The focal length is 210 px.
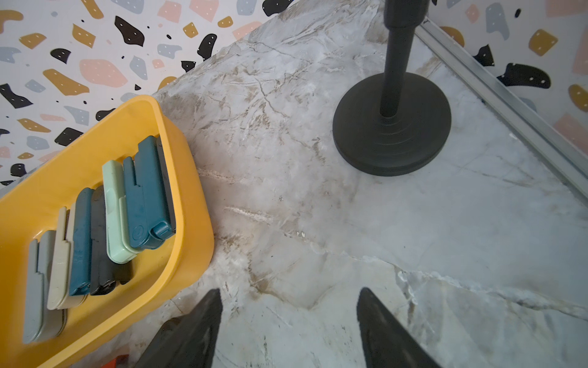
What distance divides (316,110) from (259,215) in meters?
0.142

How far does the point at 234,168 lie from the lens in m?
0.274

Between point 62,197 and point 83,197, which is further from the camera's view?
point 62,197

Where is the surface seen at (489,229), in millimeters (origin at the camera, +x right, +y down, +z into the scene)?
(166, 36, 170)

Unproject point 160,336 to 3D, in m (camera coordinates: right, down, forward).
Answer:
(-0.124, 0.138, 0.198)

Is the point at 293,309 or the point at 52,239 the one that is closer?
the point at 293,309

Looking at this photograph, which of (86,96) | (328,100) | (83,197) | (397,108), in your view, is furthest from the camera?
(86,96)

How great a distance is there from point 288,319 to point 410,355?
0.514 feet

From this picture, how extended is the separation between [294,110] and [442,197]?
18.9 cm

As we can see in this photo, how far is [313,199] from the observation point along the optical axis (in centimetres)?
22.5

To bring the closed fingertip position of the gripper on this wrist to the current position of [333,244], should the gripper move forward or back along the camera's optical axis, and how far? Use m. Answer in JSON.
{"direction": "forward", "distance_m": 0.109}

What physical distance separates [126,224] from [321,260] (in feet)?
0.801

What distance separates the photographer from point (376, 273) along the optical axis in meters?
0.184

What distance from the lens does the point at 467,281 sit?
163 millimetres

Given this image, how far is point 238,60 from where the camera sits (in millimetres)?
347

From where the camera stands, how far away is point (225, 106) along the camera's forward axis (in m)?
0.320

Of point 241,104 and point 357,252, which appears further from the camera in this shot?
point 241,104

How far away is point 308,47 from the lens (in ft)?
1.002

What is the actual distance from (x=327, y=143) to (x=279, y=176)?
0.222 ft

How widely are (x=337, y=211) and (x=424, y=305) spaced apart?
10.0 centimetres

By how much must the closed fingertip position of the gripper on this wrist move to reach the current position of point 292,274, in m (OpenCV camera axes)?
(0.002, 0.035, 0.111)

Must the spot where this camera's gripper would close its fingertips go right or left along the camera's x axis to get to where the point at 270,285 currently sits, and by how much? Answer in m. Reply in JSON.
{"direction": "left", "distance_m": 0.020}

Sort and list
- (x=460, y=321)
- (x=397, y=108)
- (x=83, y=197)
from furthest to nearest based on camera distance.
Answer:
1. (x=83, y=197)
2. (x=397, y=108)
3. (x=460, y=321)

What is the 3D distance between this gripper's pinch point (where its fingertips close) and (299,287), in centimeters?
11.4

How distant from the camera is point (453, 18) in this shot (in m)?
0.280

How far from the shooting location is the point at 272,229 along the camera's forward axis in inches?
9.00

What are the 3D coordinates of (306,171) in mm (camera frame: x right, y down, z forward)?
(19, -13, 240)
